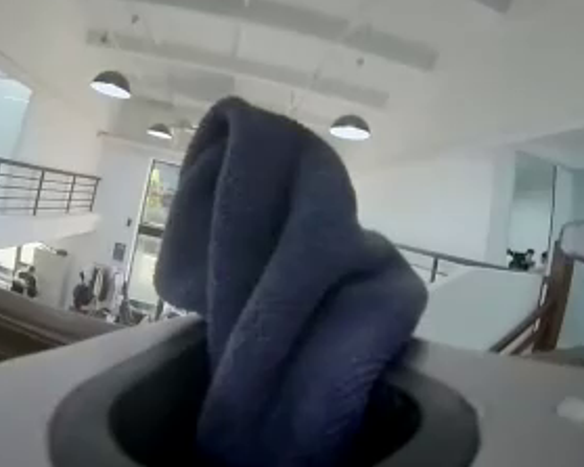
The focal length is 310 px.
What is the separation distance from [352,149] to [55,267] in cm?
678.2

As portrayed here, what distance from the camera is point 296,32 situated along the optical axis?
10.248 feet

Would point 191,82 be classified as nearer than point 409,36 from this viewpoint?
No

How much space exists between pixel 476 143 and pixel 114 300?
704.6 centimetres

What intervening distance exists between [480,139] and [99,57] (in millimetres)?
5642

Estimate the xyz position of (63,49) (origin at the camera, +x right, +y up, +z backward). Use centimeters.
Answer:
(-326.7, 252.3, -334.4)

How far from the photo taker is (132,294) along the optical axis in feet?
21.960

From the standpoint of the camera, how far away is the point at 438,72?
11.478 ft

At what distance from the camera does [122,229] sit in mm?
6313

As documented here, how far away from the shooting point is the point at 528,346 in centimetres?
203.7

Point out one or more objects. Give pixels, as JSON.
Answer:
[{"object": "cloth", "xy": [283, 298]}]

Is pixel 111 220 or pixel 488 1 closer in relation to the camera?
pixel 488 1

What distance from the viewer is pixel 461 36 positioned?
2.923 meters

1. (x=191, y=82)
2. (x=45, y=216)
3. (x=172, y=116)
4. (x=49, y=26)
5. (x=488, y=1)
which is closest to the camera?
(x=488, y=1)

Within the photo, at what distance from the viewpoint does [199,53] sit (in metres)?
4.026

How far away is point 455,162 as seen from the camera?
3.369 meters

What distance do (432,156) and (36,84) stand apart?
204.15 inches

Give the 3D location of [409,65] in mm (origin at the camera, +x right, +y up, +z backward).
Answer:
(1501, 2011, -3474)
